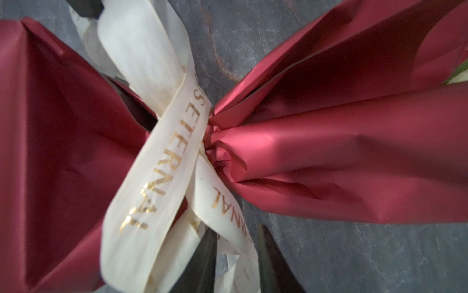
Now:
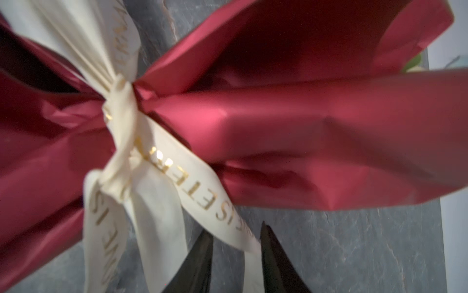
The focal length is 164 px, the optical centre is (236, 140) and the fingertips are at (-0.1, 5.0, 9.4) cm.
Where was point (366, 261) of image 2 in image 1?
out of view
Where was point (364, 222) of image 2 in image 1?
[416, 252]
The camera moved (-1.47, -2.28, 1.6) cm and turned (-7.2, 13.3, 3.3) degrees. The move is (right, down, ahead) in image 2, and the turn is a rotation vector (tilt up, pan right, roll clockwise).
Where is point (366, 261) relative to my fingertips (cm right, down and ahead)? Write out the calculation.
Match in image 1: out of view, so can't triangulate
Depth by eye ≈ 21.8 cm
Right of the camera ≈ 17.3 cm
Down from the camera ≈ 15.0 cm
From the fingertips = (right, down, depth) - fingertips = (17.3, 15.0, 21.8) - (-0.1, 5.0, 9.4) = (17.4, 10.0, 12.4) cm
Is that point where the fingertips would close? no
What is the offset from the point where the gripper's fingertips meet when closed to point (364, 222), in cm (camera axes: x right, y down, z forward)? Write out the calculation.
Match in image 1: (416, 252)
Lens distortion: small
Without the rotation = (416, 252) rotated by (7.2, -13.3, -3.3) degrees = (345, 201)
Disparity in y = 201 - 222 = -21 px
Pixels from centre = 201 - 140 = 61 px
Depth = (focal length * move down - pixels from centre * move ahead) / disparity = (164 * (-2.28) - 61 * 1.6) / (-21) = (-373.92 - 97.6) / (-21) = -471.52 / (-21) = 22.5 cm
Right of the camera ≈ 17.6 cm
Down from the camera ≈ 10.4 cm
From the fingertips = (right, down, depth) - fingertips = (17.6, 10.4, 22.5) - (-0.1, 5.0, 9.4) = (17.7, 5.4, 13.1) cm
Is that point where the fingertips would close? no
